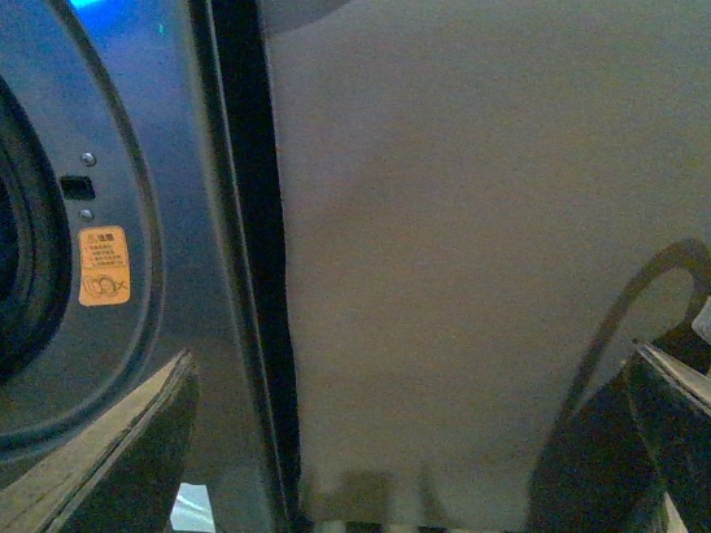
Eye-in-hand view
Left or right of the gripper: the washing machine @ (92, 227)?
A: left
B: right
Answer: A
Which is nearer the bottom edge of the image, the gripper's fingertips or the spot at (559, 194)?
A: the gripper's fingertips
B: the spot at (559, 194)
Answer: A
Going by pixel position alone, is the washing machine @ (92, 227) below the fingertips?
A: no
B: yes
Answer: A
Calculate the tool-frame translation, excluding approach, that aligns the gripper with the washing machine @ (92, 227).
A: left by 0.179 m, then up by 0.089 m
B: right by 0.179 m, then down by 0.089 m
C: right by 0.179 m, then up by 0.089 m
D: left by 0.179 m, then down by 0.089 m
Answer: D
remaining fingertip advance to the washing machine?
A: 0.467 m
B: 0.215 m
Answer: B
